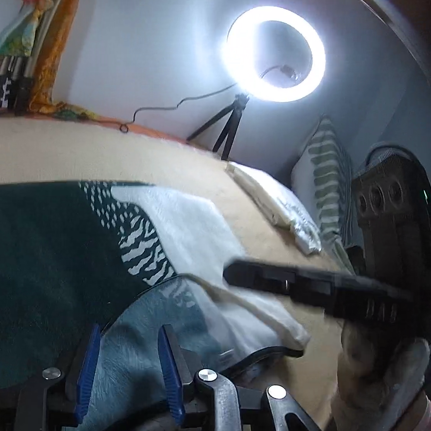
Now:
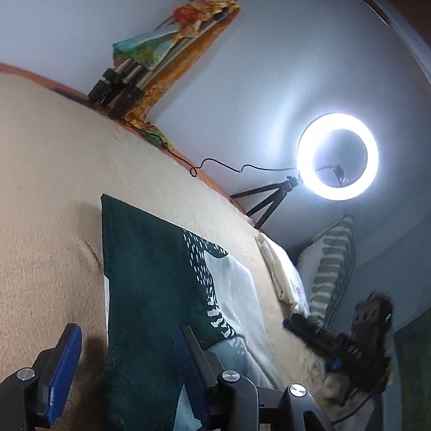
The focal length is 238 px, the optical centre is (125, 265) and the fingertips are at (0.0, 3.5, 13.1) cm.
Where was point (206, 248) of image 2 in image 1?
[114, 185]
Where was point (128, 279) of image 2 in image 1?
[5, 256]
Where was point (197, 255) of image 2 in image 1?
[100, 196]
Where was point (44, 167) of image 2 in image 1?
out of view
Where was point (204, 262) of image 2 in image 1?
[113, 199]
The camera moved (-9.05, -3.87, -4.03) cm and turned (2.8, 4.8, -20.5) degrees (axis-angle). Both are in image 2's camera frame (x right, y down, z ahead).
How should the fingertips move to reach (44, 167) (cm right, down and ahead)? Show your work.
Match in image 1: out of view, so can't triangulate
Depth ≈ 19.2 cm
Right of the camera ≈ -7.3 cm
Down from the camera ≈ -8.8 cm
Offset = (right, down, depth) - fingertips = (-7.3, -8.8, 19.2) - (0.0, 3.5, 13.1) = (-7.3, -12.3, 6.1) cm
Between the fingers? no
